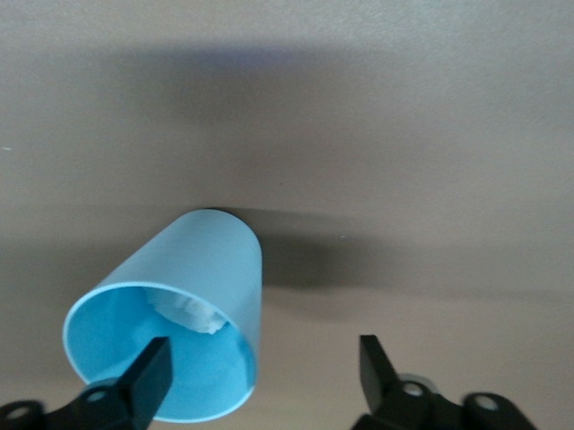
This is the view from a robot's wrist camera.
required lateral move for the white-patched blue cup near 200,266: left
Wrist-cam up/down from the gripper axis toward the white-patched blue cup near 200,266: up
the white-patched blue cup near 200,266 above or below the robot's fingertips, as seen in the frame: above
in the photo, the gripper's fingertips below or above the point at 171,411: above
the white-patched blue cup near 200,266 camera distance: 13.7 centimeters
